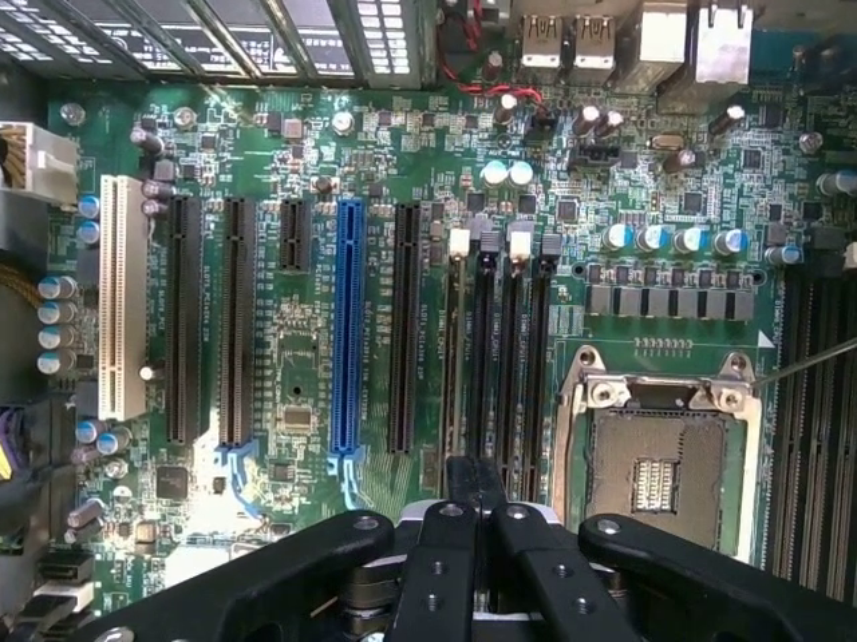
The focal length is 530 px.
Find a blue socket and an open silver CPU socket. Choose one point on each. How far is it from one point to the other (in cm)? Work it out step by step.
Blue socket: pixel (350, 327), depth: about 18.5 cm
Open silver CPU socket: pixel (656, 450), depth: about 19.4 cm
Gap in the image plane: about 12.1 cm
Depth gap = 19.4 - 18.5 = 0.9 cm
Total distance = sqrt(gap in the image plane^2 + depth gap^2) = sqrt(12.1^2 + 0.9^2) = 12.1 cm
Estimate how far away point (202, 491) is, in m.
0.20
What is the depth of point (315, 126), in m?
0.19
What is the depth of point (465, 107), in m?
0.19
